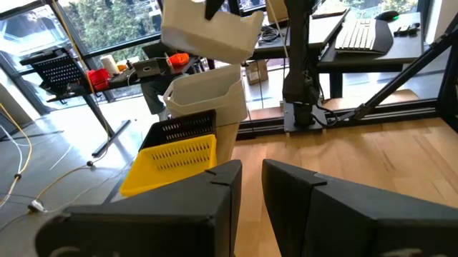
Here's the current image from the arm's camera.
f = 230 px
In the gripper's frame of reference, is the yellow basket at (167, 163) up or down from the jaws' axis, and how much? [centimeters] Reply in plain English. The up/down offset of the yellow basket at (167, 163) from the tool axis, in gripper coordinates, is 16.3 centimetres down.
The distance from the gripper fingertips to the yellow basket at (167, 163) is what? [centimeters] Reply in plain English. The yellow basket at (167, 163) sits 37.8 centimetres from the gripper's fingertips.
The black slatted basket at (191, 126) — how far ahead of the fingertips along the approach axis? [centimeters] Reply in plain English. Along the tool axis, the black slatted basket at (191, 126) sits beyond the tool tip by 38.7 centimetres.
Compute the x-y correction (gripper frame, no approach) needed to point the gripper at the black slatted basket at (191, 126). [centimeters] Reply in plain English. To center the black slatted basket at (191, 126) on the tool axis, the gripper moves 9.9 centimetres to the left and 11.1 centimetres down.
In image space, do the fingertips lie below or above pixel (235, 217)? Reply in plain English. In the photo, the fingertips are above pixel (235, 217).
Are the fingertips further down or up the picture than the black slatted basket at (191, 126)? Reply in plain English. The fingertips are further down in the picture.
